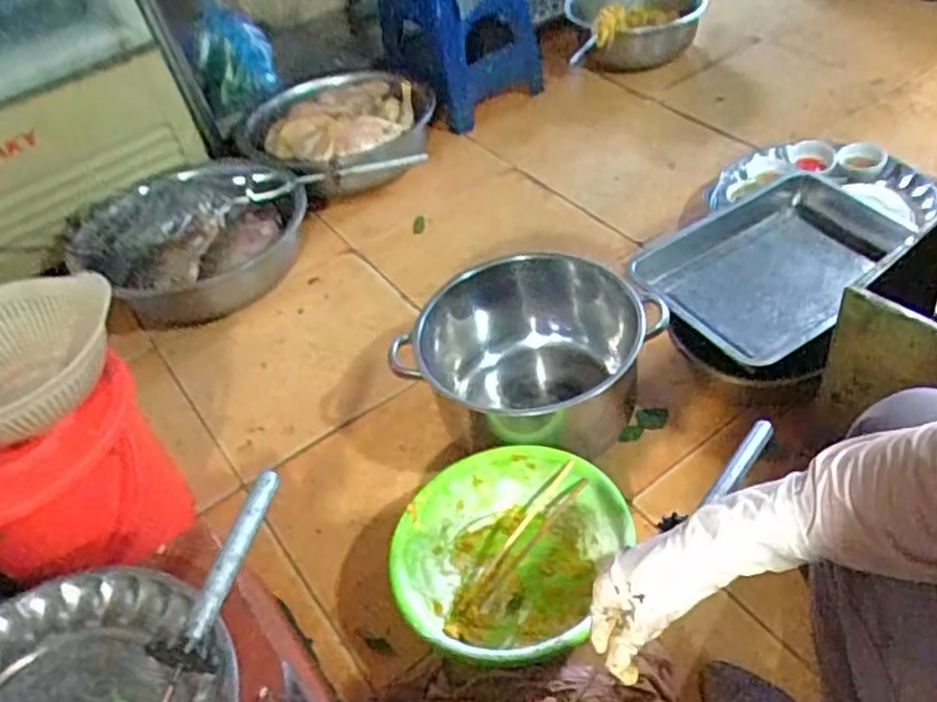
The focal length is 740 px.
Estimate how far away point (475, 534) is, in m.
0.867
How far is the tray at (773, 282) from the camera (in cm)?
113.9
